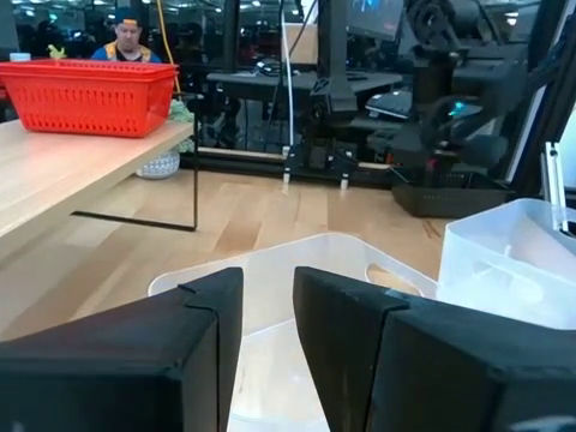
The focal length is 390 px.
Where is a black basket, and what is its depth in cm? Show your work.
Location: (463, 193)
Opposite edges: (393, 195), (510, 195)
Span in pixels = 510 - 393 = 117 px
Real span ~ 21.3 cm
Depth = focal length * real span / span in pixels = 390 * 21.3 / 117 = 71.0 cm
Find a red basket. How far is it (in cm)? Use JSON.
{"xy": [77, 96], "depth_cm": 36.8}
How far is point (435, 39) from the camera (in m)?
0.510
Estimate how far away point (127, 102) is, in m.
0.364
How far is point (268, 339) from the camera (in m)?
0.346
